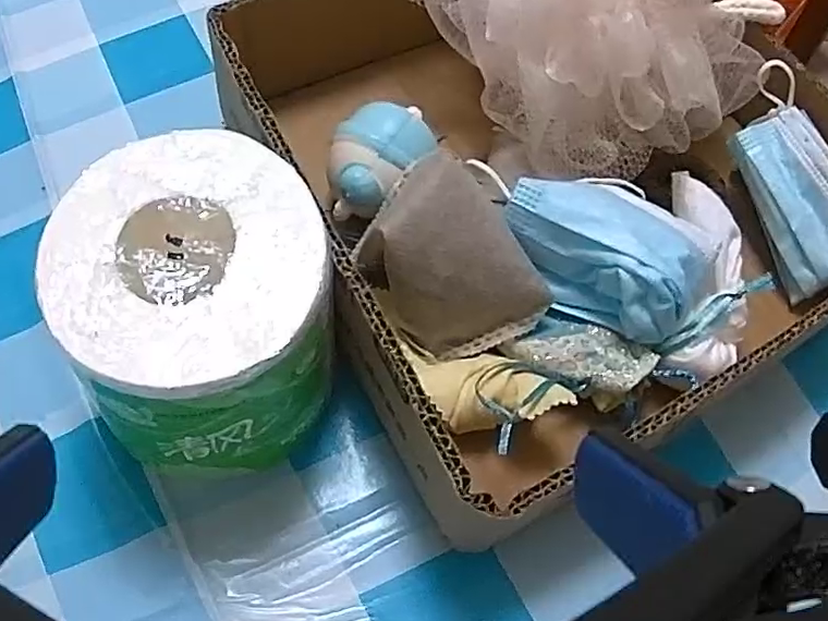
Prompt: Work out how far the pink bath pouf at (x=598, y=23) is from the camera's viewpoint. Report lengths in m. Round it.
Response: 0.30 metres

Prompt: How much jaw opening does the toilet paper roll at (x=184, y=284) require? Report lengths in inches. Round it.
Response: 4 inches

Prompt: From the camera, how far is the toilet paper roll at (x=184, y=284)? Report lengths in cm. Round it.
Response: 25 centimetres

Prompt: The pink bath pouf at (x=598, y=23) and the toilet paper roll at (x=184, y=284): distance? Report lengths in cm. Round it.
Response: 19 centimetres

